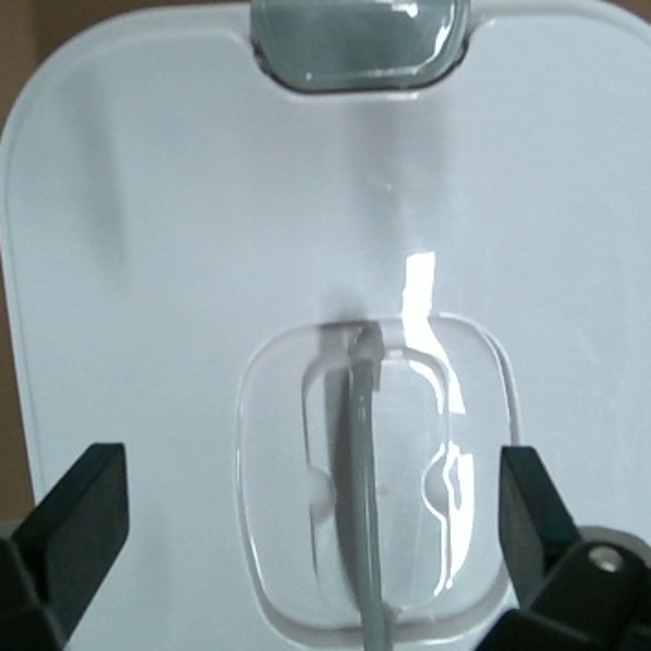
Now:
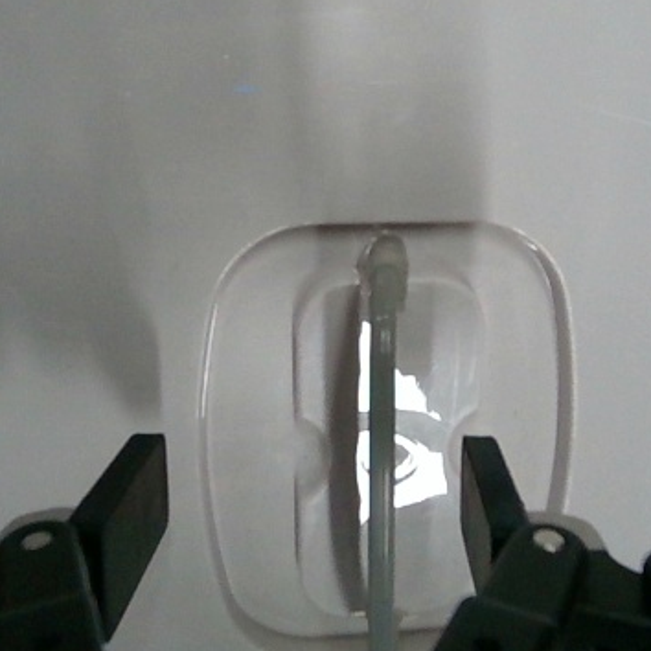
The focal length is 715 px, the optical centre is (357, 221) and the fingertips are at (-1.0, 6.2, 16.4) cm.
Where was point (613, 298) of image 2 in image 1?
[547, 369]
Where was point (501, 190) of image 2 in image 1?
[453, 291]
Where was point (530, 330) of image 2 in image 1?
[483, 394]
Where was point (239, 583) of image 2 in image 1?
[272, 589]
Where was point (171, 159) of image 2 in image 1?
[208, 280]
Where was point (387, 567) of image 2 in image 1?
[372, 575]
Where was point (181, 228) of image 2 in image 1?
[217, 330]
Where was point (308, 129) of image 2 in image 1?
[306, 255]
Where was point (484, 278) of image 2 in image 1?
[445, 358]
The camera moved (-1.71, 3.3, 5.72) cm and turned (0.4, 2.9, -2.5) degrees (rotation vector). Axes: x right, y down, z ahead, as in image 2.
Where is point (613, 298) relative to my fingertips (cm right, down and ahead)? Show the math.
In image 1: (547, 369)
Lens distortion: small
Without the rotation = (547, 369) rotated by (-0.4, -2.9, 2.5) degrees = (502, 380)
Disparity in x = 502 − 613 = -111 px
Pixels from centre = 502 − 357 = 145 px
Depth = (focal length × move right − pixels from centre × move ahead) ÷ disparity = (715 × (-1.71) − 145 × 5.72) ÷ (-111) = (-1222.65 − 829.4) ÷ (-111) = -2052.05 ÷ (-111) = 18.5 cm
Right of the camera = (x − centre x) × depth ÷ focal length = (613 − 357) × 18.5 ÷ 715 = 6.6 cm
Down from the camera = (y − centre y) × depth ÷ focal length = (298 − 221) × 18.5 ÷ 715 = 2.0 cm
Offset = (right, down, depth) − fingertips = (6.6, 2.0, 18.5) − (-1.0, 6.2, 16.4) = (7.6, -4.2, 2.1) cm
If I closed now, would that point be between the fingertips? no
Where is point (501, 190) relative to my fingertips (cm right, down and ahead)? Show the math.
In image 1: (453, 291)
Lens distortion: small
Without the rotation = (453, 291) rotated by (-0.4, -2.9, 2.5) degrees = (413, 299)
Disparity in y = 299 − 190 = 109 px
Pixels from centre = 299 − 221 = 78 px
Depth = (focal length × move down − pixels from centre × move ahead) ÷ disparity = (715 × 3.3 − 78 × 5.72) ÷ 109 = (2359.5 − 446.16) ÷ 109 = 1913.34 ÷ 109 = 17.6 cm
Right of the camera = (x − centre x) × depth ÷ focal length = (501 − 357) × 17.6 ÷ 715 = 3.5 cm
Down from the camera = (y − centre y) × depth ÷ focal length = (190 − 221) × 17.6 ÷ 715 = -0.8 cm
Offset = (right, down, depth) − fingertips = (3.5, -0.8, 17.6) − (-1.0, 6.2, 16.4) = (4.5, -7.0, 1.2) cm
If I closed now, would that point be between the fingertips? no
